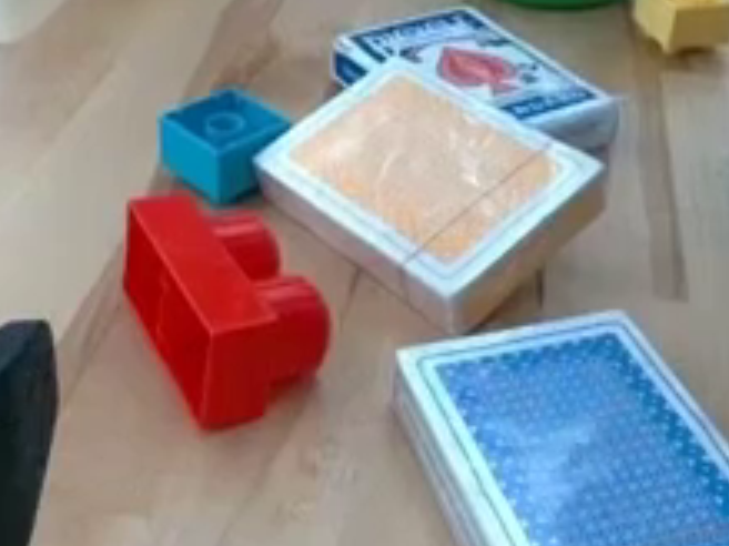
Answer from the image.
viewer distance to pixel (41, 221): 35 cm
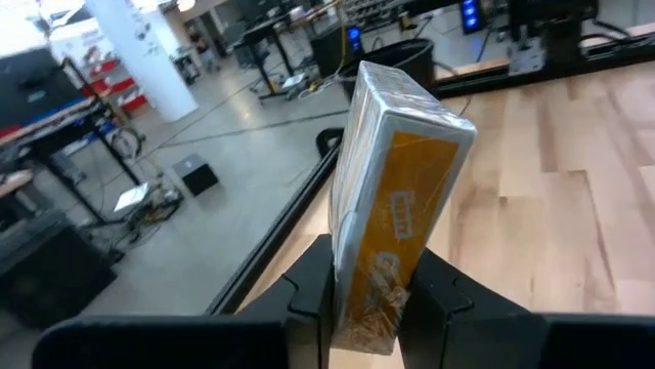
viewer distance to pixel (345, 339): 8 cm
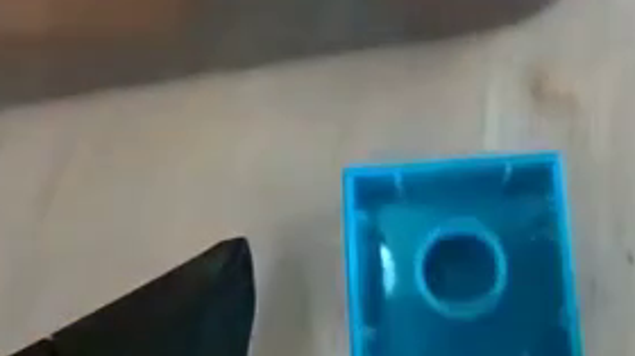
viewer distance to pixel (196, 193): 15 cm
